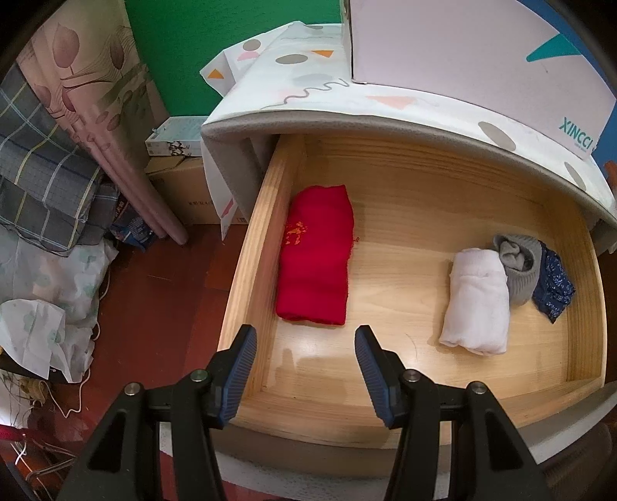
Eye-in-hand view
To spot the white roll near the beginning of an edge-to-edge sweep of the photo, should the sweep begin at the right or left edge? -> Right.
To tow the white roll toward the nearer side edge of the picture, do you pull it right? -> Yes.
